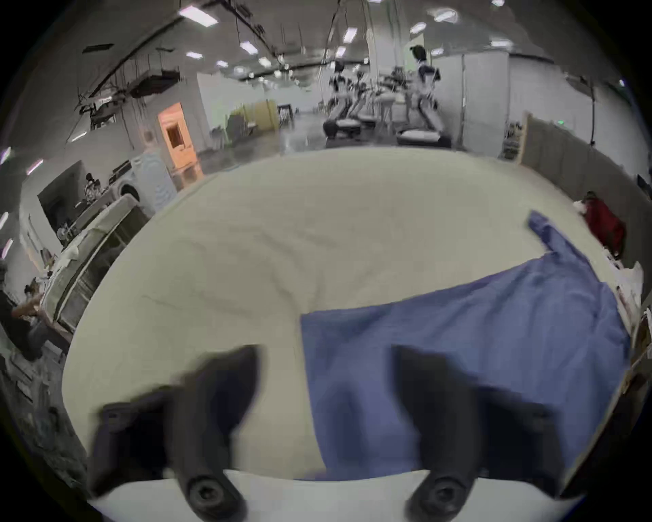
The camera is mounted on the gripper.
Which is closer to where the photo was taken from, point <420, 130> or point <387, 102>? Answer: Point <420, 130>
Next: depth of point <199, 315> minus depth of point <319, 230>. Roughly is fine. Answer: -10 centimetres
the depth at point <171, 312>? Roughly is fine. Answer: 23 centimetres
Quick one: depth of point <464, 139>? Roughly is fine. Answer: 223 centimetres
